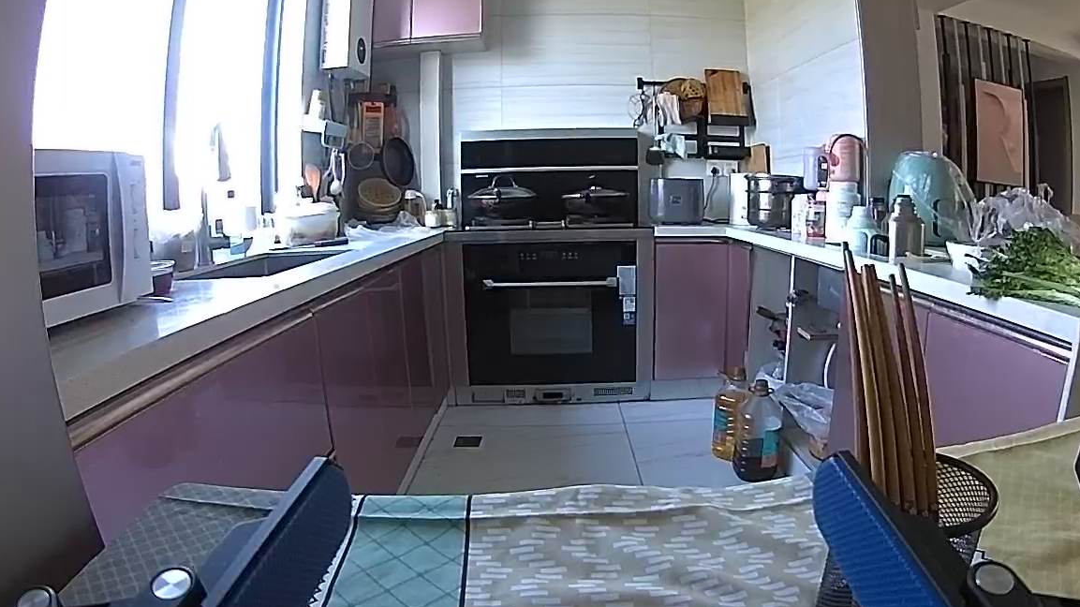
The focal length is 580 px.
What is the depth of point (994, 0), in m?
2.652
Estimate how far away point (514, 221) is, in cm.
258.4
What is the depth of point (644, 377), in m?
2.572
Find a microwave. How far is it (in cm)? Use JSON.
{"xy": [89, 196], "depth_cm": 60.2}
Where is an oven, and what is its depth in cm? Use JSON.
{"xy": [553, 310], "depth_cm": 250.1}
